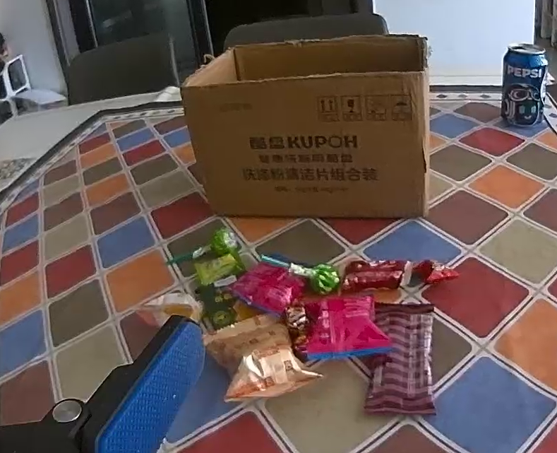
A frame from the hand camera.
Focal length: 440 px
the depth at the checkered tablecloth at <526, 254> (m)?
Roughly 0.331 metres.

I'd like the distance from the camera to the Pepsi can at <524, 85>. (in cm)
Somewhere near 47.3 centimetres.

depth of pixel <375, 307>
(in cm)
Looks like 31.9 centimetres.

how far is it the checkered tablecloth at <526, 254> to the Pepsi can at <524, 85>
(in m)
0.271 metres or so.

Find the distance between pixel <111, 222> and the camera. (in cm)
I'd estimate 51.0 centimetres.

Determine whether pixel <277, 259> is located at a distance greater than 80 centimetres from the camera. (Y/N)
N

